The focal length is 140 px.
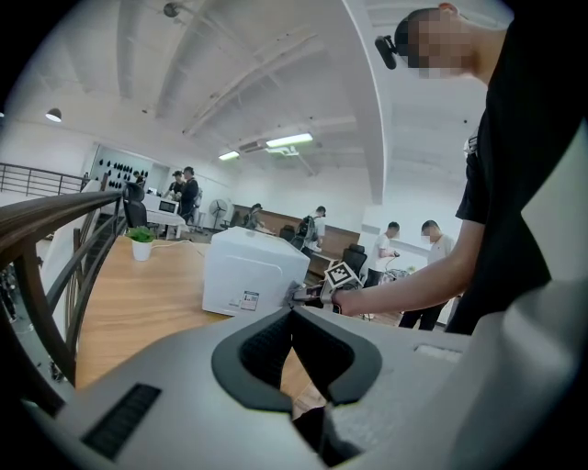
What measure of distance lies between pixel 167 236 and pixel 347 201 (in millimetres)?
4418

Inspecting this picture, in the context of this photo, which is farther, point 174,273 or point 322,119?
point 322,119

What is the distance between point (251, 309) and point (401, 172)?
3.955 metres

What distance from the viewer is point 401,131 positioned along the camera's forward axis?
71.42 inches

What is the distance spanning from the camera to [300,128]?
2766 mm

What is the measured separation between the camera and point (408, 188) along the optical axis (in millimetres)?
2575

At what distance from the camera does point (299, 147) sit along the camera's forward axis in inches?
134.99

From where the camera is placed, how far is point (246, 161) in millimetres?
5084

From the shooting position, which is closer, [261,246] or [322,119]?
[261,246]

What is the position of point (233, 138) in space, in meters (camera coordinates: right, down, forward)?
(-1.902, -3.206, 3.794)

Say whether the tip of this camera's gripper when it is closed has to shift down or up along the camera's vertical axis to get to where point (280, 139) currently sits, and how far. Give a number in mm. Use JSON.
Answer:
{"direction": "up", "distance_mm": 2140}

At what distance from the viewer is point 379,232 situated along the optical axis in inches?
109.08

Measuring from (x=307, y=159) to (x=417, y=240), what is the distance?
3599 millimetres

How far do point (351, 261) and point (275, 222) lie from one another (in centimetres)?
266.8

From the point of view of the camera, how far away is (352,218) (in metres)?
3.289

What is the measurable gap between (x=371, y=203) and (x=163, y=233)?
201.47 inches

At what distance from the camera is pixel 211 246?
36.0cm

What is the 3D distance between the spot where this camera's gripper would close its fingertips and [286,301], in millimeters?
352

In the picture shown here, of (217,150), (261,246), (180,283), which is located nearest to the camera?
(261,246)

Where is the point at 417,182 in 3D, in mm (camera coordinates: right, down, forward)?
(2869, -1248, 2448)

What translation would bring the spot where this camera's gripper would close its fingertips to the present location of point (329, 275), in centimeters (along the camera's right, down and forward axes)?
(9.3, 5.5, 25.8)

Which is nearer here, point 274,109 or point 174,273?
point 174,273

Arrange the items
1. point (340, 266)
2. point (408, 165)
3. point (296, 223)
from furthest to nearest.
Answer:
point (296, 223)
point (408, 165)
point (340, 266)

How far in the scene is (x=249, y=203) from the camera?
5181 millimetres

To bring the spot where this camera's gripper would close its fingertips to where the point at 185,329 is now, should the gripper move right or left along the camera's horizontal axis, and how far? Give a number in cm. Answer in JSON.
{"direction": "left", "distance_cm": 30.7}

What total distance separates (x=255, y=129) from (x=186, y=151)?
3.145 meters

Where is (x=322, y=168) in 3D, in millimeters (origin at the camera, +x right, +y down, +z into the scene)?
(907, -2030, 3861)
